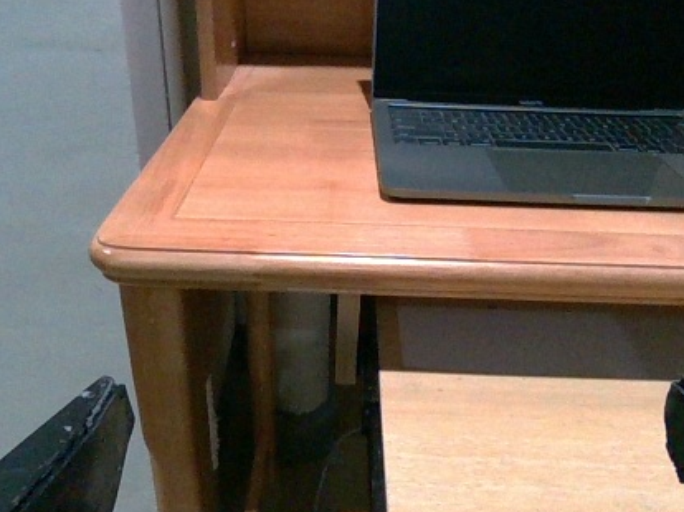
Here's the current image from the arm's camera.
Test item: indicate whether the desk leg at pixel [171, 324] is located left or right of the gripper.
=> left
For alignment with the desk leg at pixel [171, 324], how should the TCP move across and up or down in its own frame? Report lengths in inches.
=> left: 4.5 inches; down: 6.5 inches
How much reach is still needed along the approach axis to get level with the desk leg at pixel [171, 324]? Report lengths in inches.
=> 10.2 inches
